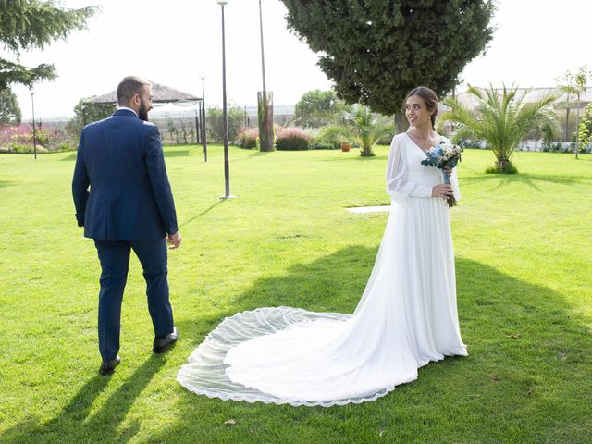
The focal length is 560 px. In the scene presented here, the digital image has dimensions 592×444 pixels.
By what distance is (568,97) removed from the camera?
24531 millimetres

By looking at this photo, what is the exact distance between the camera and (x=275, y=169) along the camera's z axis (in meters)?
20.4

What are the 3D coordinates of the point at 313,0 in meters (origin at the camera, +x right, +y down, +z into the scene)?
(0.26, -3.36, 8.47)

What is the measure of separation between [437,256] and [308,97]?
44.8 meters

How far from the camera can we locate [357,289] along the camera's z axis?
6188 mm

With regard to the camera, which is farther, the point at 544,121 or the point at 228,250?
the point at 544,121

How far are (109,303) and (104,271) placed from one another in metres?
0.24

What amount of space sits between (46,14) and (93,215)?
1837 cm

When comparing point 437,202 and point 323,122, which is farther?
point 323,122

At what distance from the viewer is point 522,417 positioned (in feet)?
11.3

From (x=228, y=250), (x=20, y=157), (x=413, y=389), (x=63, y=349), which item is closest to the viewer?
(x=413, y=389)

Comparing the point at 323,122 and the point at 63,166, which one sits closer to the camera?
the point at 63,166

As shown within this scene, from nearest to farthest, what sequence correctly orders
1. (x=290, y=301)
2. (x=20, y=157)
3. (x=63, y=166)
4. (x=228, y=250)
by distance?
1. (x=290, y=301)
2. (x=228, y=250)
3. (x=63, y=166)
4. (x=20, y=157)

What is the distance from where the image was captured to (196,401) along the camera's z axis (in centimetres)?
372

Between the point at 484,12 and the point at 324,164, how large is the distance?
46.0ft

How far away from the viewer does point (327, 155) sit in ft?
91.2

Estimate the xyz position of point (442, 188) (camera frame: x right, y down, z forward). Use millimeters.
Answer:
(1128, -260, 4293)

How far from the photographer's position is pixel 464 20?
319 inches

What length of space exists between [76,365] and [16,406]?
0.65 m

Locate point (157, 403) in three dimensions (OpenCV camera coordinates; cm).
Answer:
(-92, 120, 370)

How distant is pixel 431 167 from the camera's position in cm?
438

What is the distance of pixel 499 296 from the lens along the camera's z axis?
19.3 ft

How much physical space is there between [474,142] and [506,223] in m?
24.2
